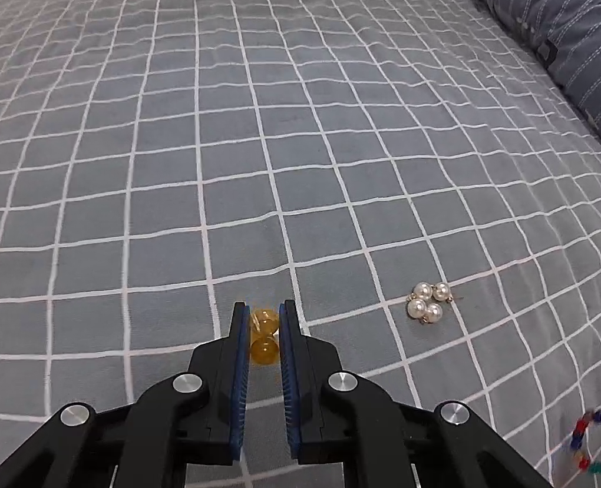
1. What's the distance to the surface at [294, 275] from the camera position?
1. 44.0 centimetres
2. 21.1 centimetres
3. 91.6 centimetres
2.
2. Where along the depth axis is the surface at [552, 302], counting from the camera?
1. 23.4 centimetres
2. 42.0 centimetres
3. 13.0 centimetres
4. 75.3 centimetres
1.
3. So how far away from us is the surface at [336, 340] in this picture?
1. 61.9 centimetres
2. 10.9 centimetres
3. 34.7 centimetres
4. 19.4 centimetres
4.
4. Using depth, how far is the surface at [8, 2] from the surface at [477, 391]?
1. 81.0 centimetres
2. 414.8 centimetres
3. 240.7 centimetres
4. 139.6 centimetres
1.
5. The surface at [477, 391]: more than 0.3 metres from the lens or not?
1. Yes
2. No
2.
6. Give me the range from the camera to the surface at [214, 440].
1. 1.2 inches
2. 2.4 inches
2.
